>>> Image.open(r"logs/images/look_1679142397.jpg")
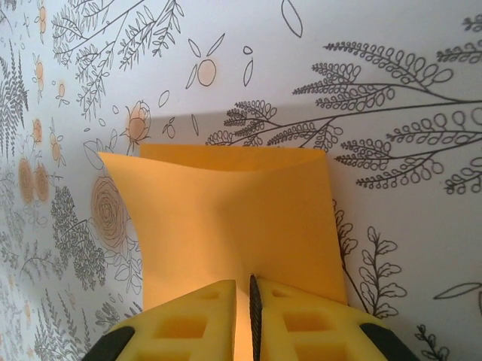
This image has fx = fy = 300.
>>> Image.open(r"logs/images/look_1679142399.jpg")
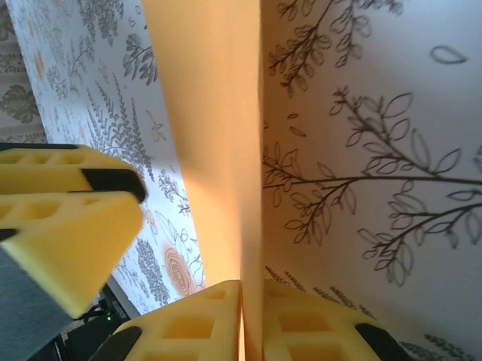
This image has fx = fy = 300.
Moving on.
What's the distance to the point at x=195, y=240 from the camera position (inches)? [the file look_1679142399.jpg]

6.0

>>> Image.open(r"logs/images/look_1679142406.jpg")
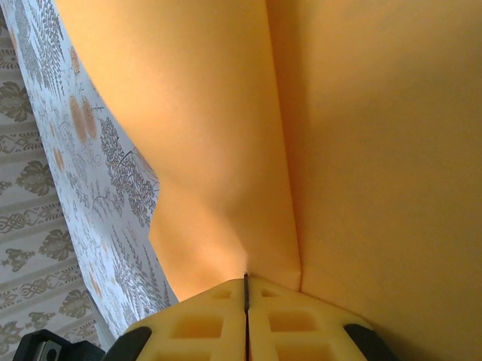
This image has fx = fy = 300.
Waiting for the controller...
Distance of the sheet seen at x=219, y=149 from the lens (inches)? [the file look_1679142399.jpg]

4.4

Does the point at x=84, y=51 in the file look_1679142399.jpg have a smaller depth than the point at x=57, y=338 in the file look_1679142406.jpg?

No.

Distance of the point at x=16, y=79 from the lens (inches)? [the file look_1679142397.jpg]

9.5

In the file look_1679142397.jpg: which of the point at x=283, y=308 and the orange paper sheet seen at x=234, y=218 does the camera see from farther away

orange paper sheet seen at x=234, y=218

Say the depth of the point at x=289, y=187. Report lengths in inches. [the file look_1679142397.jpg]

3.2

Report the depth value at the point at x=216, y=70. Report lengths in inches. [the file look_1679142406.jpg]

2.6

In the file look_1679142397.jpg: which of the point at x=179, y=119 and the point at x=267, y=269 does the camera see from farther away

point at x=179, y=119

